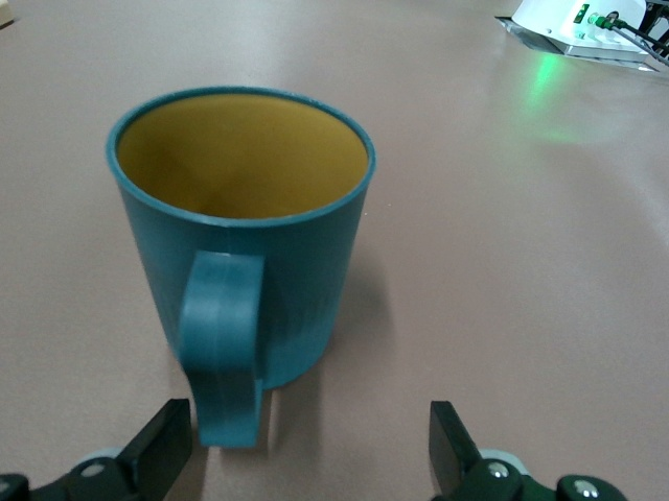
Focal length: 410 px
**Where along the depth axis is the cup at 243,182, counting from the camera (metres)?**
That's 0.17 m.

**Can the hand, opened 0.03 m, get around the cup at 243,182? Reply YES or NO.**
NO

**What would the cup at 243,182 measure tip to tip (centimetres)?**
That's around 12 cm.

